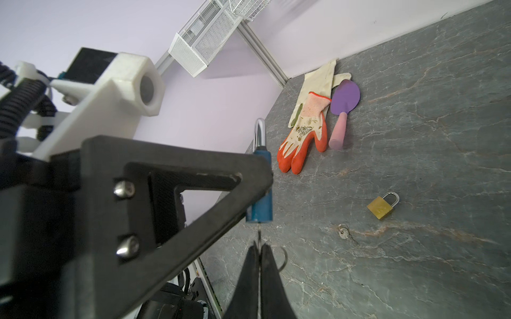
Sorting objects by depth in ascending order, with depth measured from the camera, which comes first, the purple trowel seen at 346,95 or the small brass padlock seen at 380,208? the small brass padlock
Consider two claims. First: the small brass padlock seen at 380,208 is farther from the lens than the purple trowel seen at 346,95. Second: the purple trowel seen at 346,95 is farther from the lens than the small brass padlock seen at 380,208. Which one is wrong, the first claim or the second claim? the first claim
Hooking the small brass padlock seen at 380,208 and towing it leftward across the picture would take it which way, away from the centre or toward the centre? toward the centre
